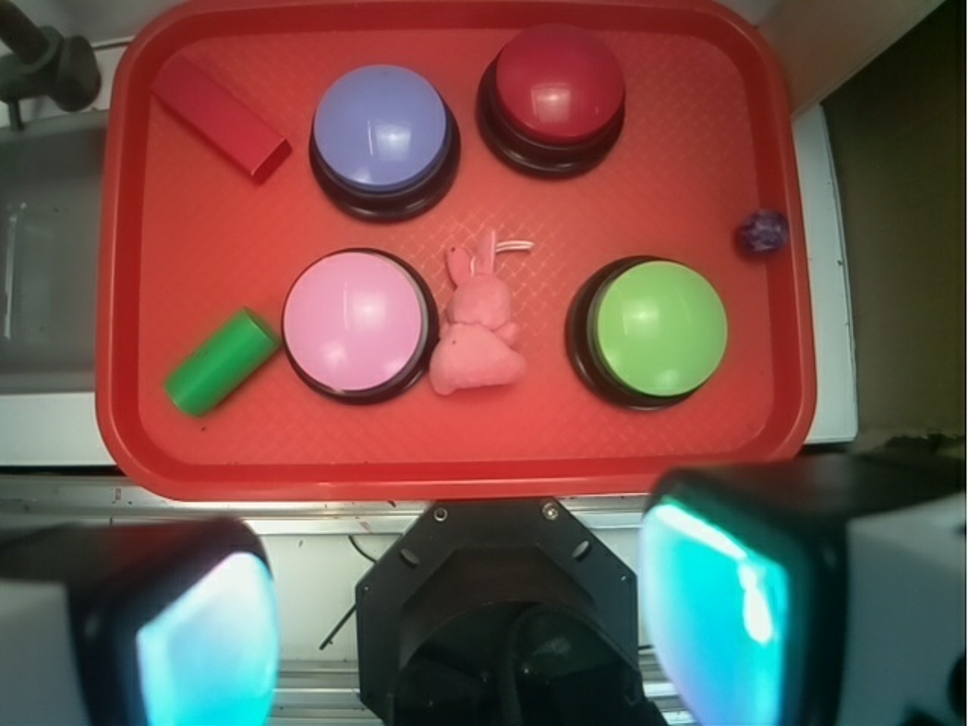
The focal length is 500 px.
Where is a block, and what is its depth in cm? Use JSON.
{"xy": [221, 362], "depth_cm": 25.6}
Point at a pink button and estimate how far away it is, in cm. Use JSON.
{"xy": [360, 321], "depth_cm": 24.8}
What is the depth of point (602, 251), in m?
0.29
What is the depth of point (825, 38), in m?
0.26
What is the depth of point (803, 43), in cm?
27.1
